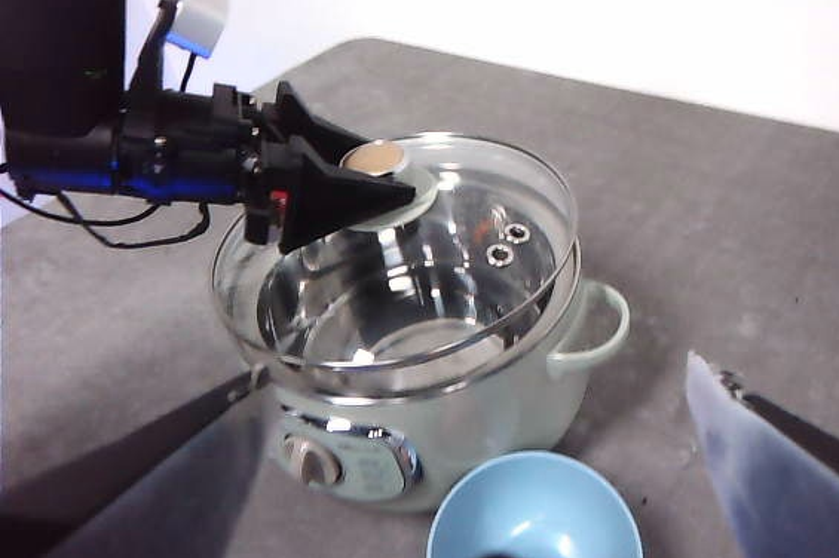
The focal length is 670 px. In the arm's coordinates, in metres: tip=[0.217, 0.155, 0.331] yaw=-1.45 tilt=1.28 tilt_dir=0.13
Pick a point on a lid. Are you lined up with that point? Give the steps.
Lid: at (447, 220)
Where the gripper would land if lowered vertically: below the picture
Gap right in the picture ≈ -0.039 m
Gap up in the picture ≈ 0.339 m
Picture right, in the arm's axes = (cos(yaw), sin(yaw)) = (cos(-1.45), sin(-1.45)) = (0.121, -0.993)
Picture up, in the arm's axes = (-sin(yaw), cos(yaw)) = (0.993, 0.121)
Move = gap right · picture right + gap up · picture up = -0.039 · (0.121, -0.993) + 0.339 · (0.993, 0.121) = (0.332, 0.080) m
Target = tip + move = (0.217, 0.155) + (0.332, 0.080) = (0.549, 0.235) m
Distance to move = √(0.332² + 0.080²) = 0.342 m
Lined up (within 0.02 m)? 0.342 ≥ 0.02, so no
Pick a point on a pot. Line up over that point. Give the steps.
Pot: at (505, 428)
Where the gripper would land if lowered vertically: below the picture
Gap right in the picture ≈ 0.001 m
Gap up in the picture ≈ 0.166 m
Picture right, in the arm's axes = (cos(yaw), sin(yaw)) = (cos(-1.45), sin(-1.45)) = (0.121, -0.993)
Picture up, in the arm's axes = (-sin(yaw), cos(yaw)) = (0.993, 0.121)
Move = gap right · picture right + gap up · picture up = 0.001 · (0.121, -0.993) + 0.166 · (0.993, 0.121) = (0.165, 0.019) m
Target = tip + move = (0.217, 0.155) + (0.165, 0.019) = (0.382, 0.174) m
Distance to move = √(0.165² + 0.019²) = 0.166 m
Already lined up (within 0.02 m)? 0.166 ≥ 0.02, so no
